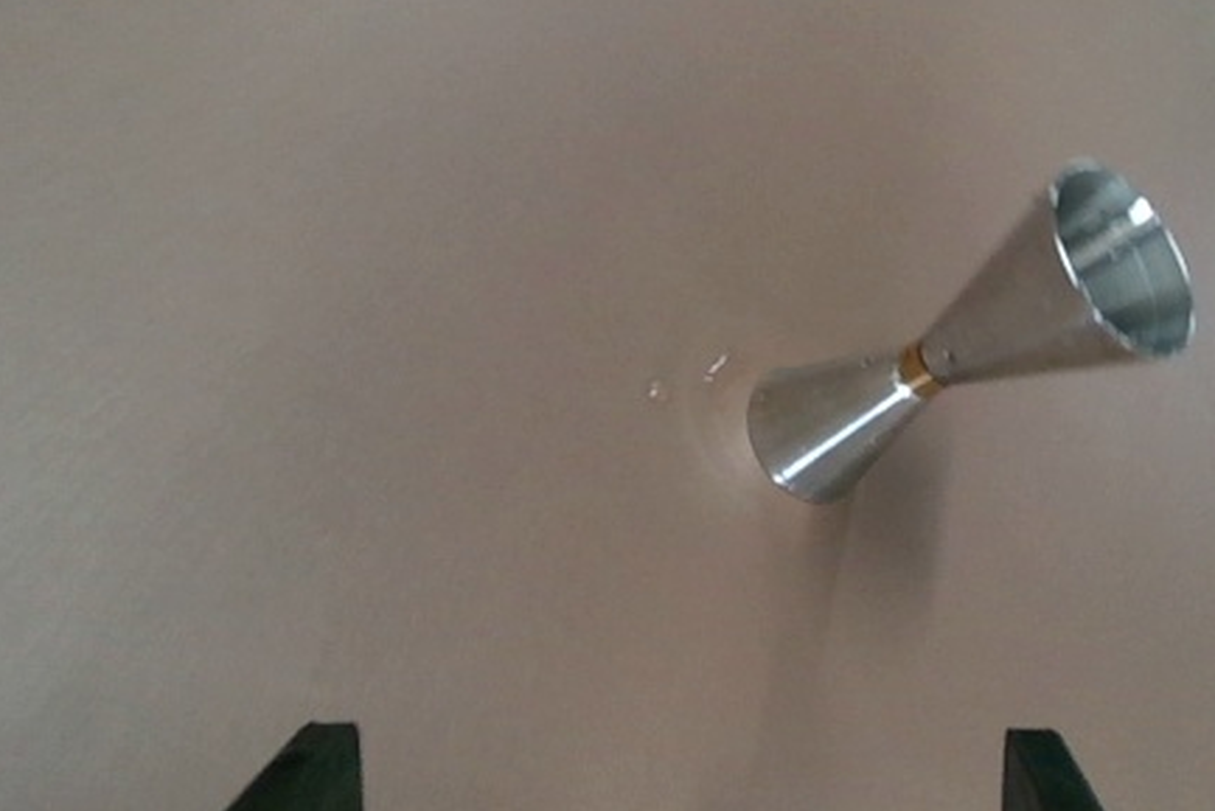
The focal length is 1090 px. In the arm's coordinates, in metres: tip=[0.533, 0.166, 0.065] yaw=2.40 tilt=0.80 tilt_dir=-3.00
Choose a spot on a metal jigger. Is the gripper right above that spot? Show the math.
Metal jigger: pixel (963, 371)
Going straight down, the gripper lands at: (489, 797)
Offset right in the picture ≈ 0.084 m
Offset up in the picture ≈ 0.093 m
Picture right, in the arm's axes = (cos(yaw), sin(yaw)) = (cos(2.40), sin(2.40)) = (-0.737, 0.675)
Picture up, in the arm's axes = (-sin(yaw), cos(yaw)) = (-0.675, -0.737)
Move = offset right × picture right + offset up × picture up = 0.084 × (-0.737, 0.675) + 0.093 × (-0.675, -0.737) = (-0.125, -0.012) m
Target = tip + move = (0.533, 0.166) + (-0.125, -0.012) = (0.408, 0.154) m
Distance to move = √((-0.125)² + (-0.012)²) = 0.126 m
Lined up (within 0.02 m)? 0.126 ≥ 0.02, so no
